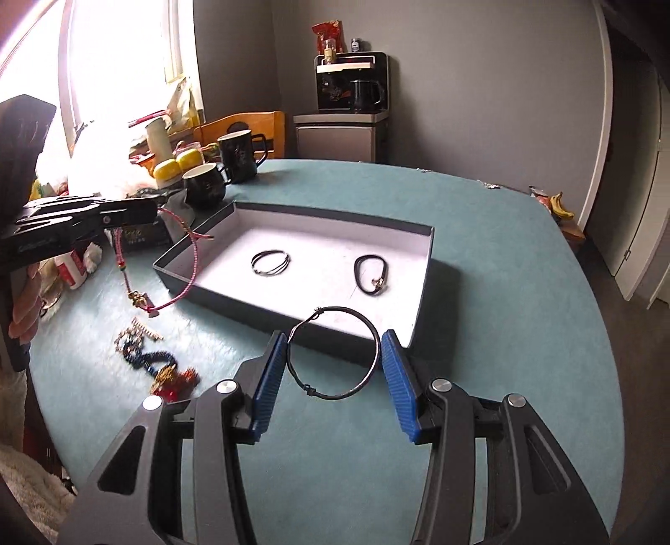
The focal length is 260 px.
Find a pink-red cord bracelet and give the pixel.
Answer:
[193, 268]

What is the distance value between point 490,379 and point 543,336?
89mm

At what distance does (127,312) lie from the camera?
254 millimetres

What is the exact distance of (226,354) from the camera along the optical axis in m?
0.211

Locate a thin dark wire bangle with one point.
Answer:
(333, 354)

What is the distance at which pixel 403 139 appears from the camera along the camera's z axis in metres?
1.249

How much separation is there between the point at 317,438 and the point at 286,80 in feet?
5.642

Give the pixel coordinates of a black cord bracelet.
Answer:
[369, 275]

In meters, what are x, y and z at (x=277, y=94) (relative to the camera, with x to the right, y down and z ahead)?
(-0.335, -1.122, 1.293)

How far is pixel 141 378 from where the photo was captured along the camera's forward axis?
0.609 ft

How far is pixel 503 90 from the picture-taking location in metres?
0.822

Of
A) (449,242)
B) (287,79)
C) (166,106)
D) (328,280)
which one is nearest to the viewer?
(328,280)

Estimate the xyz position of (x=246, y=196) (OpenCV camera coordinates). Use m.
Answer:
(-0.168, -0.156, 0.478)

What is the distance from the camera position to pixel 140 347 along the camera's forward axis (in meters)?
0.214

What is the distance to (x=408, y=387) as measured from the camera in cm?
7.6

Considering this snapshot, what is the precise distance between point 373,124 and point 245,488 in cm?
119.2

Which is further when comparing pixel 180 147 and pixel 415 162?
pixel 415 162

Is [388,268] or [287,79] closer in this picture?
[388,268]

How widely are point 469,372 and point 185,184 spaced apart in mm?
512

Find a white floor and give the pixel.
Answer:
[423,268]

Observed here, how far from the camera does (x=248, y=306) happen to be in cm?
20.3
